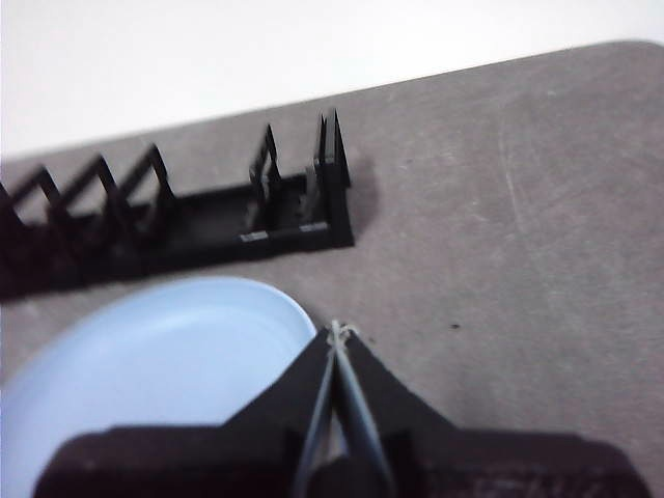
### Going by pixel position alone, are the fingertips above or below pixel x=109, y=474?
The fingertips appear above pixel x=109, y=474 in the camera image.

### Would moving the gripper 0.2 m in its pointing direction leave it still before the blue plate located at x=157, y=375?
No.

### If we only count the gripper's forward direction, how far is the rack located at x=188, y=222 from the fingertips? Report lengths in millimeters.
About 317 mm, forward only.

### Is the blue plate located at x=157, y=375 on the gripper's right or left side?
I'm going with left.

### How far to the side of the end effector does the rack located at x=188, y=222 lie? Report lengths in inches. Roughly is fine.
I'd say 6 in left.

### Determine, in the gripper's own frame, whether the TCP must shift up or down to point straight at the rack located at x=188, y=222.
Shift down.

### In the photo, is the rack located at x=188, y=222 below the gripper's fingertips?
No.

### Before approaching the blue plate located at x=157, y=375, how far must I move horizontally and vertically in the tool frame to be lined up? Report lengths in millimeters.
It's 118 mm left and 115 mm down.

